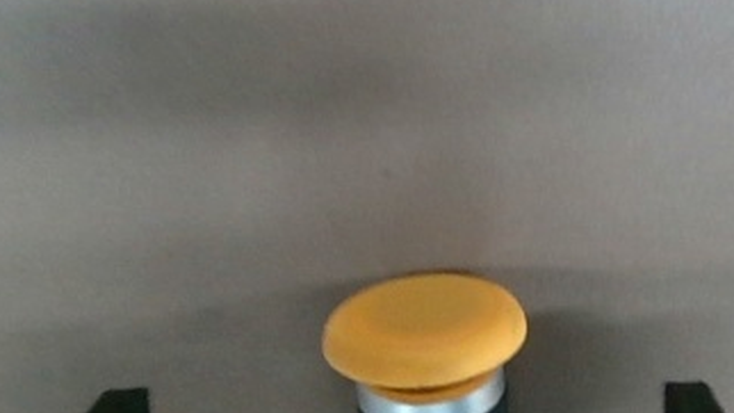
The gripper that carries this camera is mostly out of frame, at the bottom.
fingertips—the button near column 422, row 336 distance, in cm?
1.2

